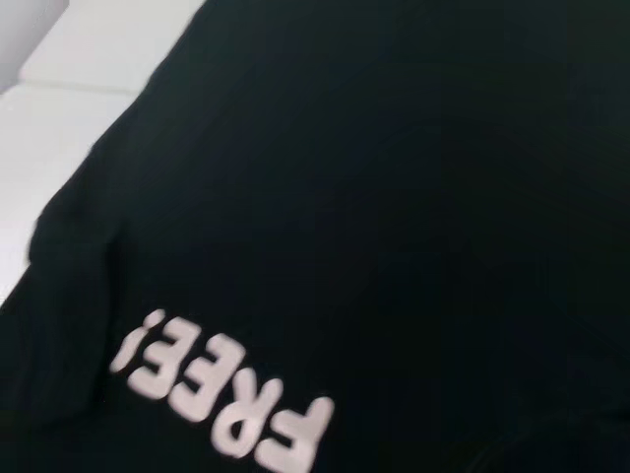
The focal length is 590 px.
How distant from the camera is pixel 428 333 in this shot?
1.111ft

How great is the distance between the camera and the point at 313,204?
0.427 m

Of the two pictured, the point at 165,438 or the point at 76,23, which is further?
the point at 76,23

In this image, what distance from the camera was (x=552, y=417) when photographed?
0.289 m

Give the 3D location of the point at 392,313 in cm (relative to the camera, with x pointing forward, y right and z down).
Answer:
(35.5, 4.3, 4.5)

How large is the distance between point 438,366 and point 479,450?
48 millimetres

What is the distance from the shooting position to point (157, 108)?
56.8 cm

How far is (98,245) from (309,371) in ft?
0.767

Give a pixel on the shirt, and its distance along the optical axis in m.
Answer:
(395,196), 0.401 m

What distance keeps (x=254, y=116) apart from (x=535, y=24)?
9.02 inches

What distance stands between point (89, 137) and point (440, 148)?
36.4 cm

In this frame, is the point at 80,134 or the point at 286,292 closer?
the point at 286,292

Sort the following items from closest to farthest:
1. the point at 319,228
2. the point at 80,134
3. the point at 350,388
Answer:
1. the point at 350,388
2. the point at 319,228
3. the point at 80,134

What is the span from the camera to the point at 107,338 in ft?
1.429

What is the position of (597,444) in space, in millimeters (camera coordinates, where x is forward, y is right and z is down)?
(276, 127, 95)

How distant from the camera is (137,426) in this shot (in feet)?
1.263

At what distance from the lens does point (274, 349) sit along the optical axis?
375mm

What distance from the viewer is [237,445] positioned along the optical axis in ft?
1.147
